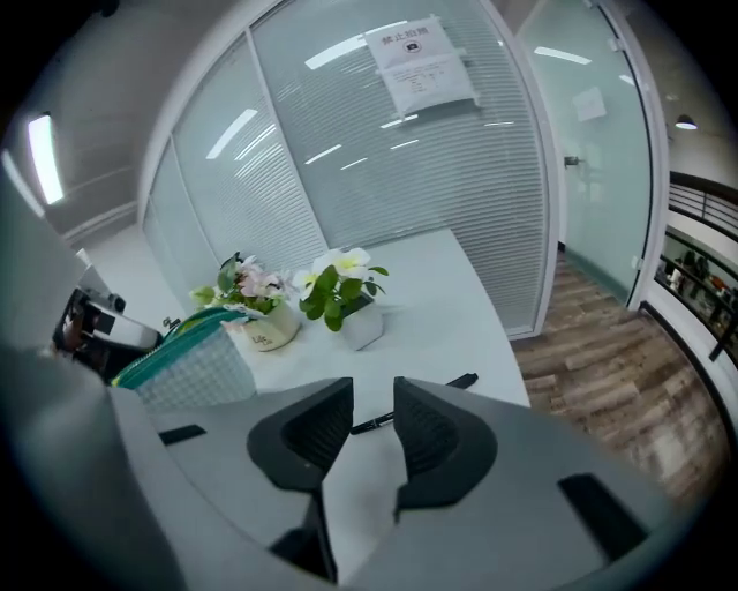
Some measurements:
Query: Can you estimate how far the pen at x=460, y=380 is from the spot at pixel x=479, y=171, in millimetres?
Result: 785mm.
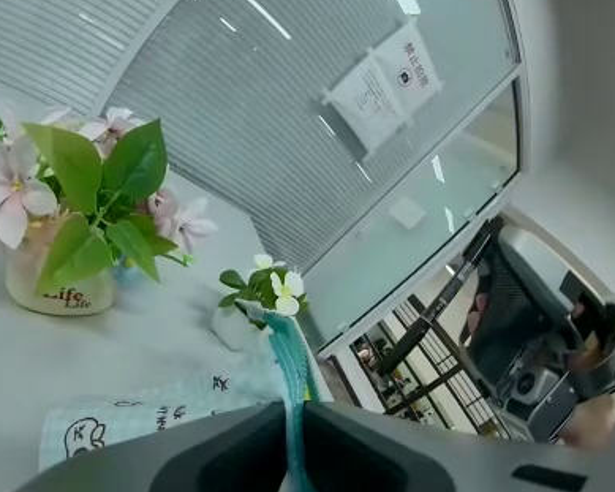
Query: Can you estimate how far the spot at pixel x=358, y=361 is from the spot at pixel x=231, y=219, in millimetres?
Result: 2157mm.
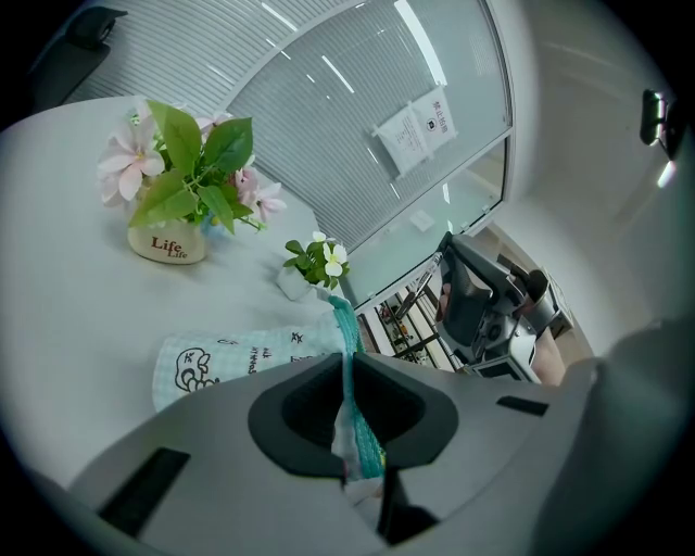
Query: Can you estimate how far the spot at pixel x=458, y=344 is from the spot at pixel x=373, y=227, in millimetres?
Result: 1078mm.
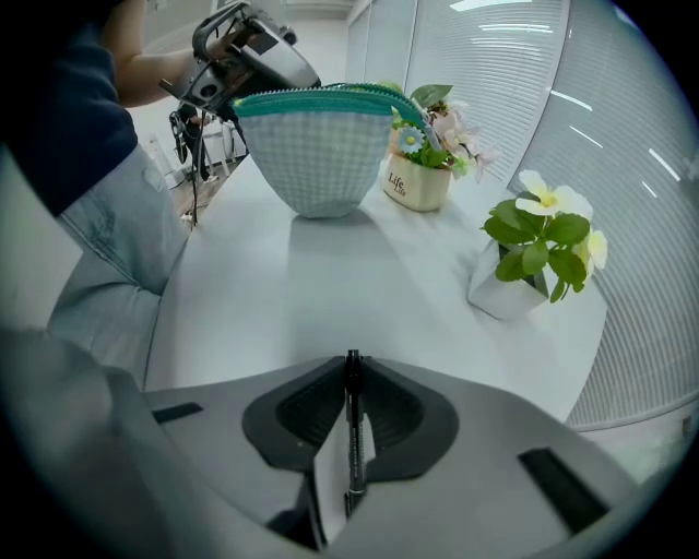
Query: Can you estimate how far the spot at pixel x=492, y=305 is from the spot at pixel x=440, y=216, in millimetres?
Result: 191mm.
